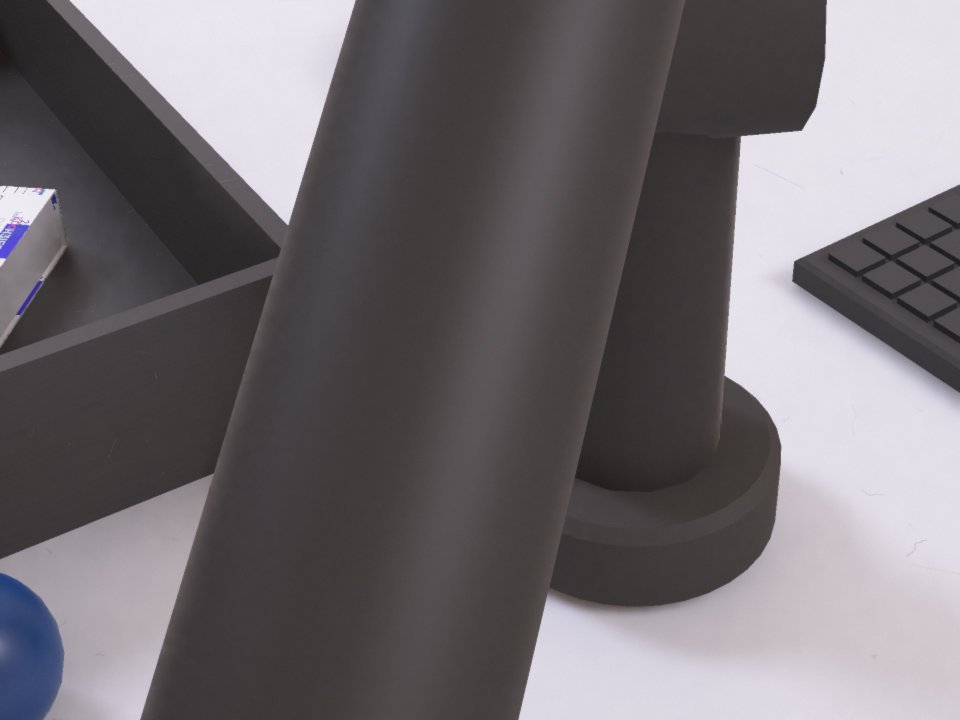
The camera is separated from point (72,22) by 73.6cm.
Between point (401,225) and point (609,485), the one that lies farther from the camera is point (609,485).
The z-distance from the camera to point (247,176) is 77.3cm.
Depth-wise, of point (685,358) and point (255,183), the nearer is point (685,358).
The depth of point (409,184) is 26.8cm.
